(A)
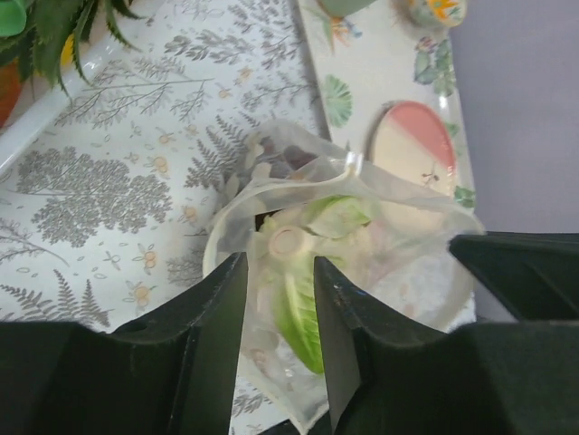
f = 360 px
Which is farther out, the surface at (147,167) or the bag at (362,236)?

surface at (147,167)

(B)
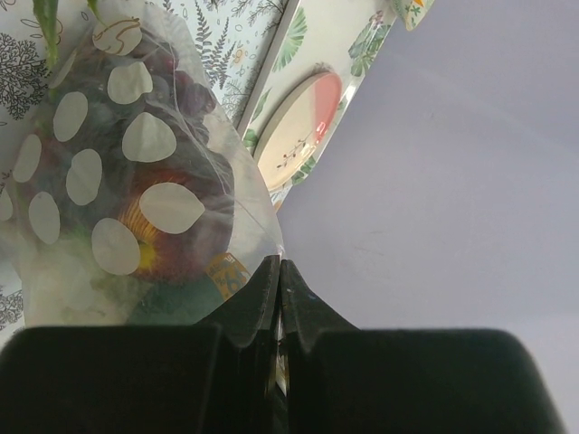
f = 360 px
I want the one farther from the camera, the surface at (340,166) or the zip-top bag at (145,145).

surface at (340,166)

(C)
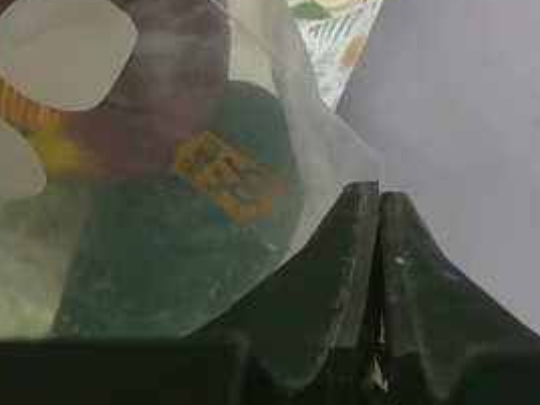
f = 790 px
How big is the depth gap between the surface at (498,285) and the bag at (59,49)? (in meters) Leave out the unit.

0.642

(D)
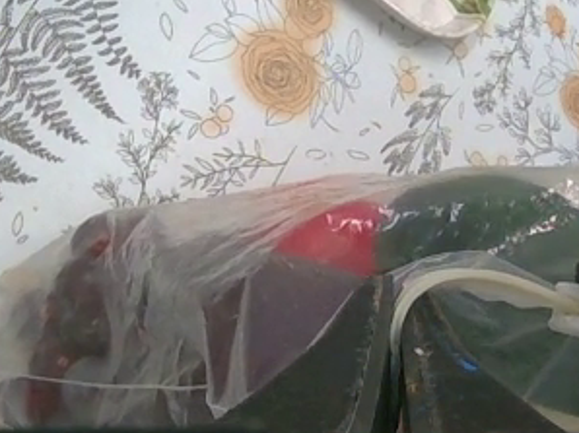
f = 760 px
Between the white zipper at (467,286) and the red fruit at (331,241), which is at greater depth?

red fruit

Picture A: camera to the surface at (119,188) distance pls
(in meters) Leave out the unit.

0.341

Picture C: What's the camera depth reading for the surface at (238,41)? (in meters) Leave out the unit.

0.154

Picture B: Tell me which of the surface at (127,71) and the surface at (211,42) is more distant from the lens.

surface at (211,42)

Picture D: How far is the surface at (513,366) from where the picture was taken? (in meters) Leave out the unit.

0.153

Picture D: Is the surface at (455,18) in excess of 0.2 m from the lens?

Yep.

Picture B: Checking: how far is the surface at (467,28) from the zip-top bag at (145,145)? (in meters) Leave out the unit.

0.665

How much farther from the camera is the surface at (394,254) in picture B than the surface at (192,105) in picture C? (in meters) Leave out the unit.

0.568

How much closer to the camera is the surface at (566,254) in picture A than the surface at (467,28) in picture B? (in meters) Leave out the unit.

0.447

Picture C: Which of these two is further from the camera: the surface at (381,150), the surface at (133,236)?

surface at (381,150)

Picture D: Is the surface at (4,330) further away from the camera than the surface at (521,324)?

Yep.

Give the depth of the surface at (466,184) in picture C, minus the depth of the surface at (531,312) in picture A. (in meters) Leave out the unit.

0.607

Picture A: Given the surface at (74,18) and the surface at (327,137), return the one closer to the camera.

surface at (74,18)

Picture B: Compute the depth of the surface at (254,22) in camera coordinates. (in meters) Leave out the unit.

0.343

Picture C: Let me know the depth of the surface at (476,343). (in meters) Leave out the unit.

0.077

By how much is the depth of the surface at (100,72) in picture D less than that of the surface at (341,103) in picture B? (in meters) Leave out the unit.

0.312

